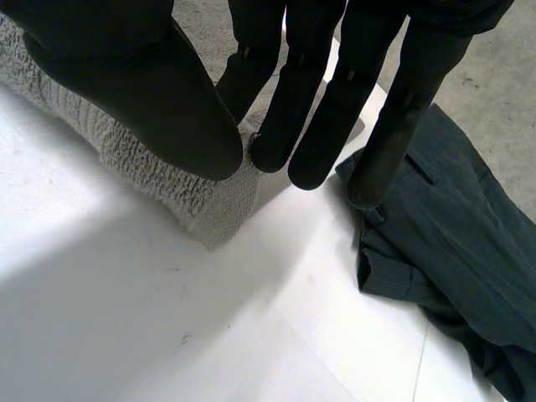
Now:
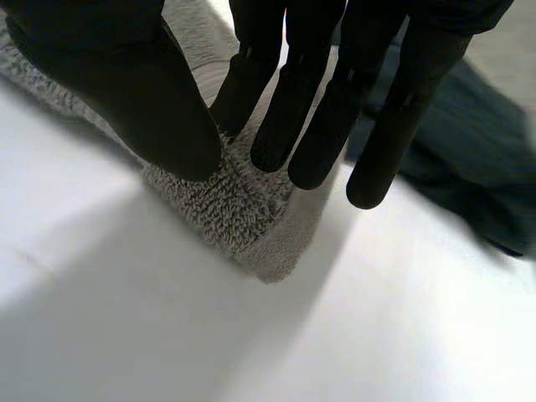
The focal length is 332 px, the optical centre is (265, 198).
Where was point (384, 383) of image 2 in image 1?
out of view
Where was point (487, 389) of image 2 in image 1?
out of view
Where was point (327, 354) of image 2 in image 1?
out of view
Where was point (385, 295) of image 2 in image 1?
out of view
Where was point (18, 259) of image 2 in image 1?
out of view
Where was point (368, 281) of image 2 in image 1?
out of view
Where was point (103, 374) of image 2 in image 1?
out of view
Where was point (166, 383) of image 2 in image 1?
out of view
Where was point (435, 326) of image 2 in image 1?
out of view
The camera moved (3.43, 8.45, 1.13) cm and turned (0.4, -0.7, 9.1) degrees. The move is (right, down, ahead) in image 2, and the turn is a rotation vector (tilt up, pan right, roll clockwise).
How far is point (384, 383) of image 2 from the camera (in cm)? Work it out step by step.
Match in image 1: out of view, so can't triangulate
Estimated depth ≈ 13.3 cm
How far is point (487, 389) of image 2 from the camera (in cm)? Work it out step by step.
Match in image 1: out of view, so can't triangulate
Estimated depth ≈ 15.8 cm
